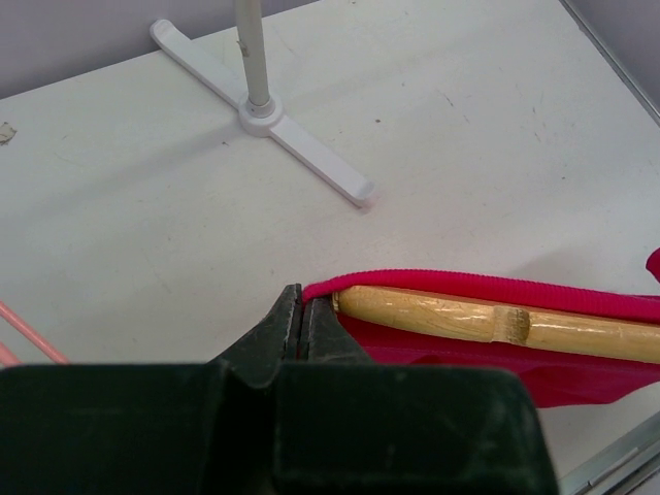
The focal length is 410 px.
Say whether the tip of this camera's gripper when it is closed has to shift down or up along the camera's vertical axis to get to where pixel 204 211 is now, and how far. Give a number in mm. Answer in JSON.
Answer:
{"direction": "up", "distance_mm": 64}

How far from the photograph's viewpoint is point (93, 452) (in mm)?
31

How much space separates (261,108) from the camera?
0.490m

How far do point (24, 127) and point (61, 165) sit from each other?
0.072m

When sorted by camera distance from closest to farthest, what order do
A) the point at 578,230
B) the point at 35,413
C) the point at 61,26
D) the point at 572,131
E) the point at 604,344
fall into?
the point at 35,413 < the point at 604,344 < the point at 61,26 < the point at 578,230 < the point at 572,131

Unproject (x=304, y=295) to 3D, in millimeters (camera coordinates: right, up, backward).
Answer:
(-6, -15, -134)

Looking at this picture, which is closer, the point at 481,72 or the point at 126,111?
the point at 126,111

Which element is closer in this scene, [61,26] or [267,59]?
[61,26]

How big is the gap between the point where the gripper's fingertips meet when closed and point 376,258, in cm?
35.3

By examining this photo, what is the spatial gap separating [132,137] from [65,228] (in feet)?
0.449

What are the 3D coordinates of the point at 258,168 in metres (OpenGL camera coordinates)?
(-0.081, 0.105, -0.512)

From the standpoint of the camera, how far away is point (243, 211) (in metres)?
0.495

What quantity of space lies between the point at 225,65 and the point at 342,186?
24.2 centimetres

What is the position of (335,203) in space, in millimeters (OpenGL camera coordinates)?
(17, 60, -509)

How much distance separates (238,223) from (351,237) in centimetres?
13.8

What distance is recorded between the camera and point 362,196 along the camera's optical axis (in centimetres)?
49.2

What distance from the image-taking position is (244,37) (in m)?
0.377

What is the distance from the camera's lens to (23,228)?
18.21 inches

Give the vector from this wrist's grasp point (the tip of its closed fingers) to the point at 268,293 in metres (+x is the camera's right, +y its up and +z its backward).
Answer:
(-0.057, -0.032, -0.321)

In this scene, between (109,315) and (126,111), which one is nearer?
(109,315)

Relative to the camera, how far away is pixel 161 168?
500mm

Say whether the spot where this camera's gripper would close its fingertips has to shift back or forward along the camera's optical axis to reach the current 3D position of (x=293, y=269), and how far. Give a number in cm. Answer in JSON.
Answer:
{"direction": "forward", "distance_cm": 33.1}

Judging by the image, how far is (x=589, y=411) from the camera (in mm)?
466

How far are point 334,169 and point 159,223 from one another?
22.1 cm

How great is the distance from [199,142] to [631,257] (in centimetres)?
58.4

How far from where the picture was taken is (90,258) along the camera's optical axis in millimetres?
461

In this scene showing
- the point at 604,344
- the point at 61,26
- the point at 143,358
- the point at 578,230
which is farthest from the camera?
the point at 578,230
